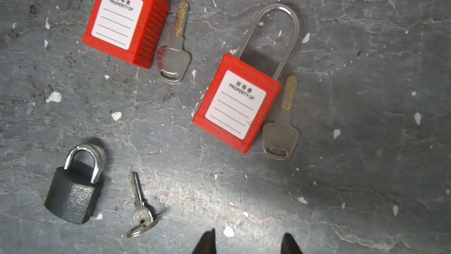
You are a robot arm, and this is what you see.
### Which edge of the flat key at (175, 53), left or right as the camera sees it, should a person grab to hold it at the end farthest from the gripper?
left

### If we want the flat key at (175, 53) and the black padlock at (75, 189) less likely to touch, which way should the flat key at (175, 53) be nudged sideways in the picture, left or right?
right

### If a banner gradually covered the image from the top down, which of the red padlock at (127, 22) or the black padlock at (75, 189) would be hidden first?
the red padlock

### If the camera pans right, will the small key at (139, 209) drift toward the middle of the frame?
no

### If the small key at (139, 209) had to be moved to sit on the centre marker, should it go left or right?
right

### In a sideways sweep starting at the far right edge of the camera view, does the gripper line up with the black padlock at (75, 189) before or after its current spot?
after

